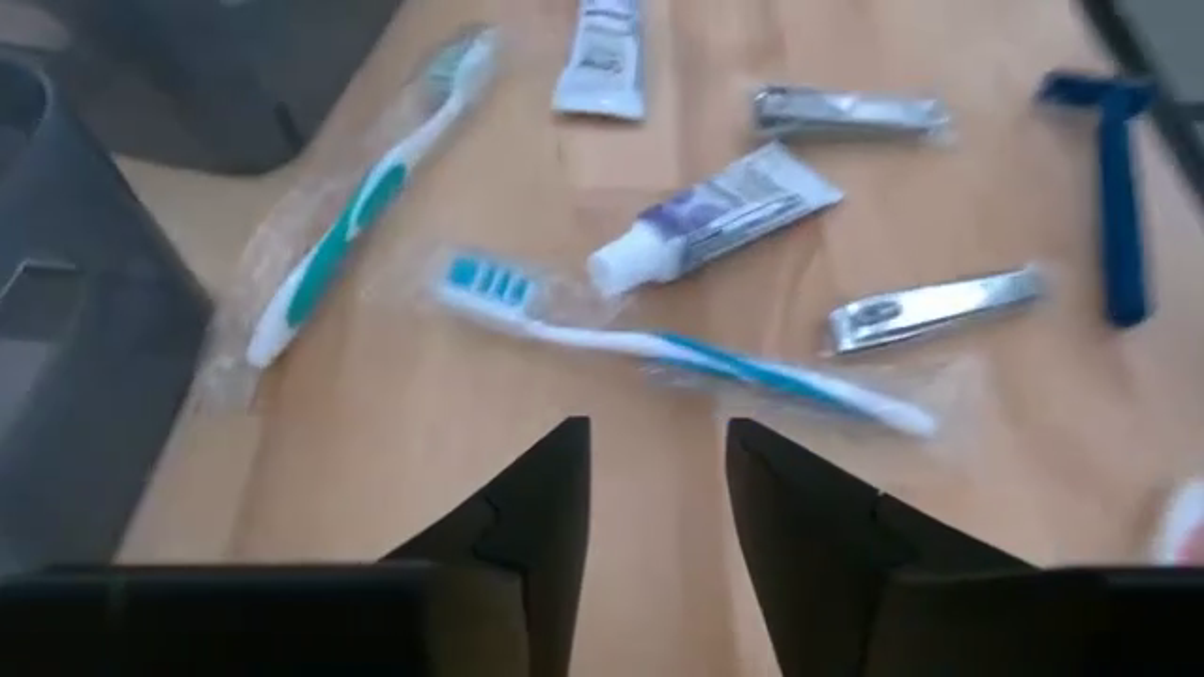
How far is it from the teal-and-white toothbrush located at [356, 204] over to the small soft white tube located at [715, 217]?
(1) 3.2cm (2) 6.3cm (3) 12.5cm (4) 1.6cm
3
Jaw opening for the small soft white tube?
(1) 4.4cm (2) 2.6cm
2
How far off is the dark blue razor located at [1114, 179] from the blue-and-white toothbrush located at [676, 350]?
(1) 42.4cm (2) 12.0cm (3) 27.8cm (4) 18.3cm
4
